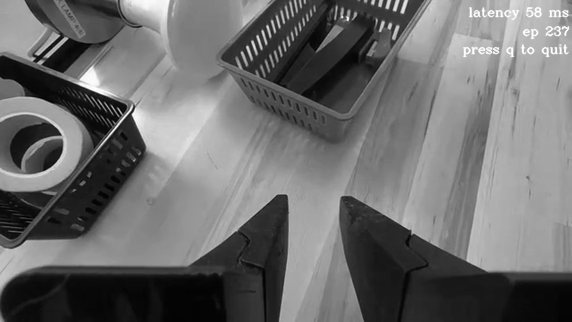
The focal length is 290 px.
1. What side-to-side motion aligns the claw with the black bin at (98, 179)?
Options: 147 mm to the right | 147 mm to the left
147 mm to the left
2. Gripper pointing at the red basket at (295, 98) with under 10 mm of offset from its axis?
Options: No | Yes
No
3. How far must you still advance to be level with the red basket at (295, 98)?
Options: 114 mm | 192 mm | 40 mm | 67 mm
114 mm
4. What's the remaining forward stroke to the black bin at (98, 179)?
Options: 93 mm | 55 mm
93 mm
